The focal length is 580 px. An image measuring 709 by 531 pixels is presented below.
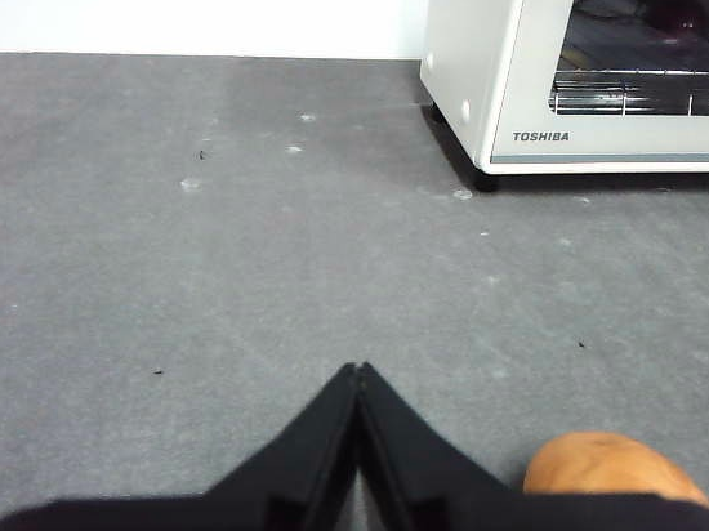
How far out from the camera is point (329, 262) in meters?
0.369

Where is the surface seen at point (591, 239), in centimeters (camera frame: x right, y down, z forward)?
(16.6, -1.9, 41.1)

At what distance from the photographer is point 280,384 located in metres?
0.283

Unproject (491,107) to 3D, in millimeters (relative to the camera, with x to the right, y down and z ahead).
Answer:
(94, -108, 400)

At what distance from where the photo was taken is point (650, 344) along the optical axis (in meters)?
0.323

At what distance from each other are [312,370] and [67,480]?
11.5 centimetres

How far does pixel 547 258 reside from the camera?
0.388 meters

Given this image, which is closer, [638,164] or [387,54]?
[638,164]

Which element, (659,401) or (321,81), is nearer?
(659,401)

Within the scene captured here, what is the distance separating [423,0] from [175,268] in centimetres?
52.2

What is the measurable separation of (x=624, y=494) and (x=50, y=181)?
45.8cm

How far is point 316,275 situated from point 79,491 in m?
0.173

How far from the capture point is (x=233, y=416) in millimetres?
266

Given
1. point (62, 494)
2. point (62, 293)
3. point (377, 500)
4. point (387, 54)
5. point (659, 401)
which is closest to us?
point (377, 500)

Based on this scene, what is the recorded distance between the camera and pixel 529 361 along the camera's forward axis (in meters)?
0.307

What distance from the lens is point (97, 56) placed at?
67.7 cm

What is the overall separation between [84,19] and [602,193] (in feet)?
1.909

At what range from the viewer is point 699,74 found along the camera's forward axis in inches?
15.70

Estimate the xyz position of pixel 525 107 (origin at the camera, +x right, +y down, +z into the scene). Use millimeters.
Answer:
(117, -108, 400)

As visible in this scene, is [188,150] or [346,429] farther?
[188,150]

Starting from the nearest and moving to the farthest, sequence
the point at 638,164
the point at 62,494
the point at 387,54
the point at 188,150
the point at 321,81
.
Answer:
the point at 62,494 < the point at 638,164 < the point at 188,150 < the point at 321,81 < the point at 387,54

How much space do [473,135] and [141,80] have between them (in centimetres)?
37.7

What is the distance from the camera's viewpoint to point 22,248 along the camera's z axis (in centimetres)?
36.3
